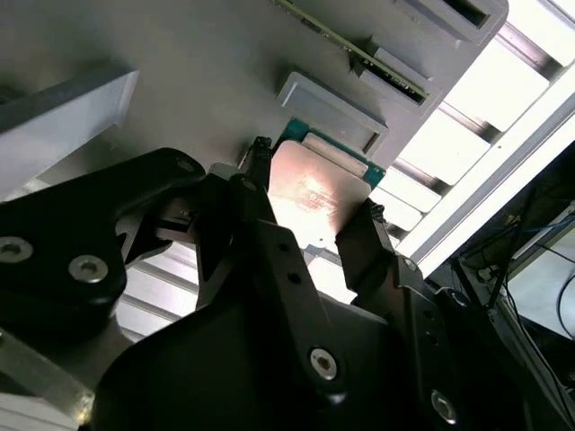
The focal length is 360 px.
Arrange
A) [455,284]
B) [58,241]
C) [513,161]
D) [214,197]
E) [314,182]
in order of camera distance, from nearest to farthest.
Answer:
[58,241]
[214,197]
[314,182]
[513,161]
[455,284]

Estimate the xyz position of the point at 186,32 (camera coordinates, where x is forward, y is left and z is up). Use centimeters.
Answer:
(17.0, 4.8, 8.7)

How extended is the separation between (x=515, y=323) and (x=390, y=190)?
1.058m

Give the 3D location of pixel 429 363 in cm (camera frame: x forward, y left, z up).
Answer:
(7.5, -3.1, -3.2)

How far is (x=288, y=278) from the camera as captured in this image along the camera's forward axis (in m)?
0.078

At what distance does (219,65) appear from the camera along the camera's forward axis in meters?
0.177

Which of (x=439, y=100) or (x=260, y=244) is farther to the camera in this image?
(x=439, y=100)

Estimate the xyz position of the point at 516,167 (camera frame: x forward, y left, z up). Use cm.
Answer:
(20.7, -13.5, 2.7)

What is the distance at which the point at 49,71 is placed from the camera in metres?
0.183

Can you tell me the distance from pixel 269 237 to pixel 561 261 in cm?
135.1

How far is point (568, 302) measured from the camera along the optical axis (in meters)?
1.206

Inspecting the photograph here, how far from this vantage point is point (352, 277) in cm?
13.7

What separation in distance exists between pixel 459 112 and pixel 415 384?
166 mm

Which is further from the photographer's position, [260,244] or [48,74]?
[48,74]

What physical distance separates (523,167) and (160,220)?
0.205 metres

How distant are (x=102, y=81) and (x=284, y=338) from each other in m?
0.148

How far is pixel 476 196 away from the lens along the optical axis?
219 mm

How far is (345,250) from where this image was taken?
148 mm

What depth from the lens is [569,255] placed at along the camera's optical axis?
1094mm

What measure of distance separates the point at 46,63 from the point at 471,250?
1.239 metres

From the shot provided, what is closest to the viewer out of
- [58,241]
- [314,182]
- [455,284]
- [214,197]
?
[58,241]

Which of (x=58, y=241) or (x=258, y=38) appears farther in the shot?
(x=258, y=38)

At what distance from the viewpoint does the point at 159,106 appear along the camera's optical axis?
0.189m
